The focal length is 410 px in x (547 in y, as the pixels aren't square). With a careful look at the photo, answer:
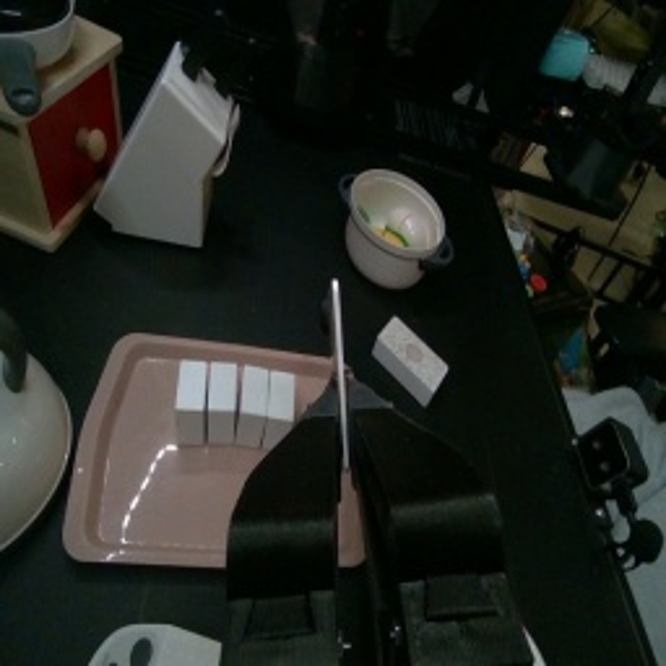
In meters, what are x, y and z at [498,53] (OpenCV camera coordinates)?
(0.296, -0.365, 0.690)

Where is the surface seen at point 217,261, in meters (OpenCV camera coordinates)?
(-0.114, -0.059, 0.426)

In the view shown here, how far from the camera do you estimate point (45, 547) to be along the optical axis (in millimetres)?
256

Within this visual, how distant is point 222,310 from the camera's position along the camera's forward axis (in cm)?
39.3

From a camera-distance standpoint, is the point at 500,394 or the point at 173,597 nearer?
the point at 173,597

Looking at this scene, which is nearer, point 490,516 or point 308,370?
point 490,516

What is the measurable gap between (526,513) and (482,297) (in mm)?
218

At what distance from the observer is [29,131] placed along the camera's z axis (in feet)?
1.043

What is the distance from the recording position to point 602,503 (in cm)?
38.2

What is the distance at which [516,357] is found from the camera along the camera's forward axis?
47.0 cm

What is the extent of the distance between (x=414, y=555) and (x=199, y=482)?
0.258m

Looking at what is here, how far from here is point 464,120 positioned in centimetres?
74.3

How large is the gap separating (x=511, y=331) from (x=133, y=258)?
430mm

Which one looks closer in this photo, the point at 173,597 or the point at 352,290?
the point at 173,597

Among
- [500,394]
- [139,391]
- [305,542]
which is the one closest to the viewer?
[305,542]

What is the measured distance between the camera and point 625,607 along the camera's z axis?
13.29 inches

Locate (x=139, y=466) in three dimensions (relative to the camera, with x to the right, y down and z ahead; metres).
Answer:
(-0.137, 0.072, 0.295)

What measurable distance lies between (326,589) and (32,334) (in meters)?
0.359

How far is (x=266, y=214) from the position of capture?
0.488 m

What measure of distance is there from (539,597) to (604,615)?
2.29 inches

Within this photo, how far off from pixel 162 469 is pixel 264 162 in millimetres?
353

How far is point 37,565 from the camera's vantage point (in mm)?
250

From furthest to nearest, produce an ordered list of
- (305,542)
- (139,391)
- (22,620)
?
(139,391), (22,620), (305,542)
